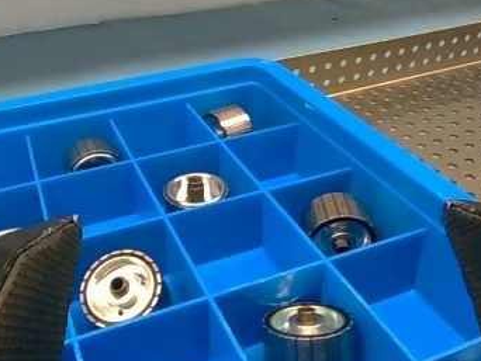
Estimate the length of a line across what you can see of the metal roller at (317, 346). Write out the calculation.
Physical span ≈ 3.2 cm
Opposite edges: (265, 346), (355, 346)
Span in pixels = 355 - 265 = 90 px
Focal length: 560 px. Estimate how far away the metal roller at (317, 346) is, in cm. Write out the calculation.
Distance = focal length * physical span / span in pixels = 560 * 3.2 / 90 = 19.9 cm
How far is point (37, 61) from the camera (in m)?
0.544
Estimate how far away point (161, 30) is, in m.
0.609
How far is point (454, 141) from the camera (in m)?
0.382
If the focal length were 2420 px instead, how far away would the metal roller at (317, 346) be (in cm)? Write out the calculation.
Distance = focal length * physical span / span in pixels = 2420 * 3.2 / 90 = 86.0 cm
